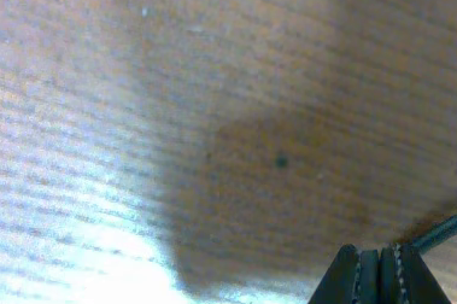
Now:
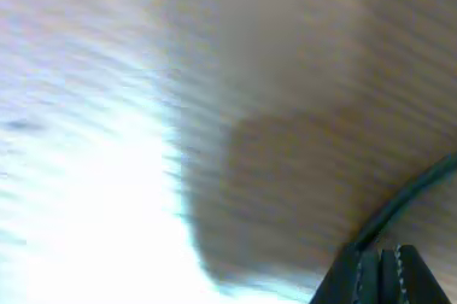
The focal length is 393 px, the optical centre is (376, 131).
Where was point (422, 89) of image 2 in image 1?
[274, 74]
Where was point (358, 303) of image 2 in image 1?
on the gripper
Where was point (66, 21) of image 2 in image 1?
out of view
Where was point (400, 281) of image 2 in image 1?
on the gripper
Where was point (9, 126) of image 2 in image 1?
out of view
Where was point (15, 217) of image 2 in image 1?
out of view
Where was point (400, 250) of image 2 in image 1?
on the gripper
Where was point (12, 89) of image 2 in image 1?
out of view
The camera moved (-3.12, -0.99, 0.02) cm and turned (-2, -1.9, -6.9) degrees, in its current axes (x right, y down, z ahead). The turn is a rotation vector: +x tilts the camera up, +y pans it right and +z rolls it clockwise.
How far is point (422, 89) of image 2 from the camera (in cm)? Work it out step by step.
In image 1: (274, 74)
Lens distortion: small
With the camera's turn undone = (274, 74) rotated by (2, 1.9, 6.9) degrees = (296, 49)
Disparity in x = 296 − 422 = -126 px
Pixels from centre = 296 − 376 = -80 px
Depth = (focal length × move right − pixels from centre × move ahead) / disparity = (393 × (-3.12) − (-80) × 0.02) / (-126) = (-1226.16 − (-1.6)) / (-126) = -1224.56 / (-126) = 9.7 cm
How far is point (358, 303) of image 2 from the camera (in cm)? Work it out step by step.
In image 1: it moves with the camera, so can't triangulate
Depth ≈ 7.3 cm
